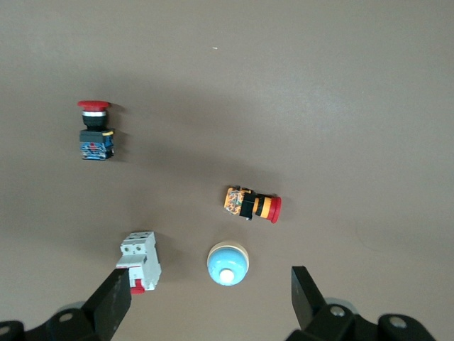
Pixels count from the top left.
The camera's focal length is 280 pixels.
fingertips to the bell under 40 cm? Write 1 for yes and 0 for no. 1
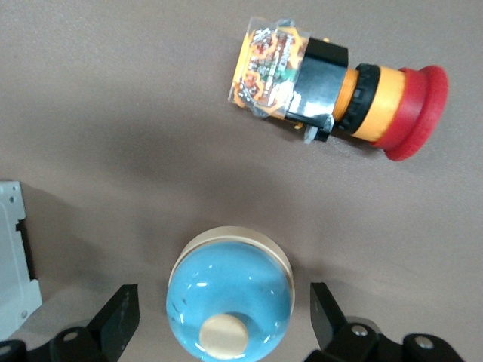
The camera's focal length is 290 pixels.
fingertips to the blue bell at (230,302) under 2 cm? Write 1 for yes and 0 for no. 0
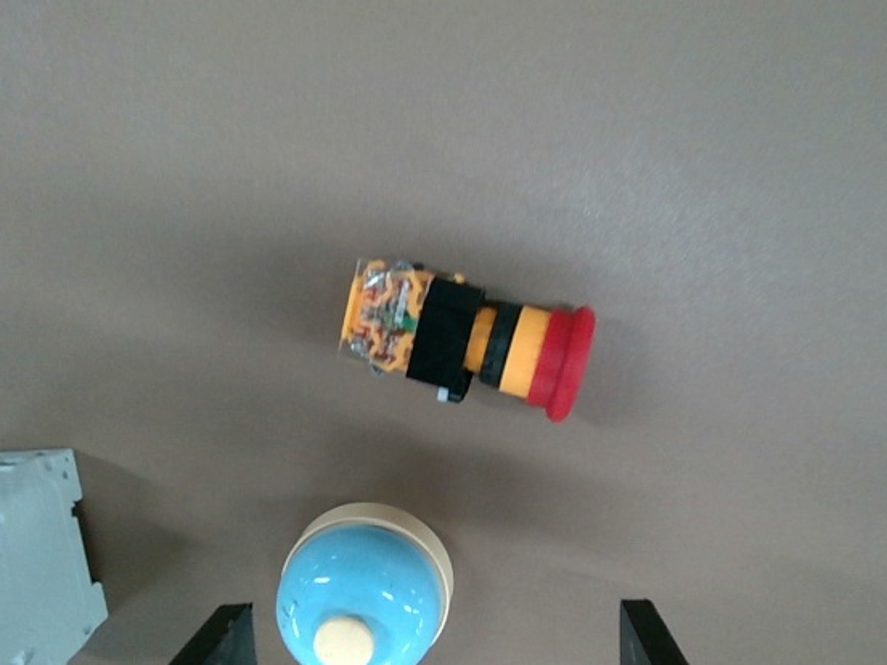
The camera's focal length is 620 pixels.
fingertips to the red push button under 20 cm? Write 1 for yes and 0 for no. 1
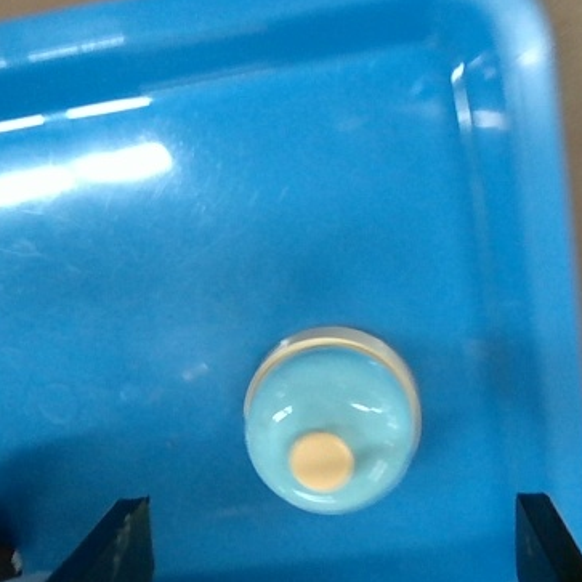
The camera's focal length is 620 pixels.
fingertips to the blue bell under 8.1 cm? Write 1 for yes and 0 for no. 1
